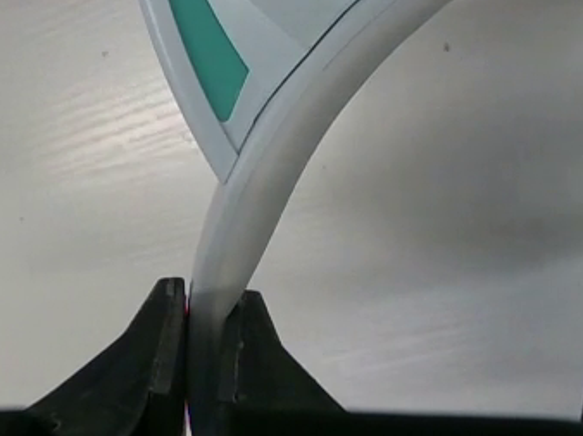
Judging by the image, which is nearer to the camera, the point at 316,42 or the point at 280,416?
the point at 280,416

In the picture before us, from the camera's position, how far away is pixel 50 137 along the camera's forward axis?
309mm

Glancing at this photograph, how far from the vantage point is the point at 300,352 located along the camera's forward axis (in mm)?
314

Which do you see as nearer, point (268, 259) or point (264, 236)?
point (264, 236)

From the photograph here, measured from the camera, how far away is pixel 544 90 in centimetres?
27.7

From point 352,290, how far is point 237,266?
7.33 inches

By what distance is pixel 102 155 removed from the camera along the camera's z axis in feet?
1.009

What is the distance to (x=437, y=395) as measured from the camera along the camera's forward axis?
0.309 metres

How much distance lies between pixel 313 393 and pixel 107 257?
0.249m

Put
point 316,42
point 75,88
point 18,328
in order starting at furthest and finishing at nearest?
1. point 18,328
2. point 75,88
3. point 316,42

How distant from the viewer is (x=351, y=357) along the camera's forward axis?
311 mm

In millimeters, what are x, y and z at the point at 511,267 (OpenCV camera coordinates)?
(92, 21, 293)

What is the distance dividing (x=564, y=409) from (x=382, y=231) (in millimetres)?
111

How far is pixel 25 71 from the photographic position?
304mm

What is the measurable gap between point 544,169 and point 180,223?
15.7 cm

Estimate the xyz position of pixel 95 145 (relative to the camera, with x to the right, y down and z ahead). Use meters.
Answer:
(-0.091, -0.033, 0.307)

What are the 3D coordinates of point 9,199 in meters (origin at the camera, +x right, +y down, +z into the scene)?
(-0.137, -0.009, 0.318)

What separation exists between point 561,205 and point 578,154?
2.2cm

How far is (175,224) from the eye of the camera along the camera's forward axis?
0.309 metres

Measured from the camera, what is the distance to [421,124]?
28.6 centimetres

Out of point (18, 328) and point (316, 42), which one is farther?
point (18, 328)

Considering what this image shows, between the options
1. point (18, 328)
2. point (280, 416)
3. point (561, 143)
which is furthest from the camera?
point (18, 328)

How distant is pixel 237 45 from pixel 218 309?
0.047m
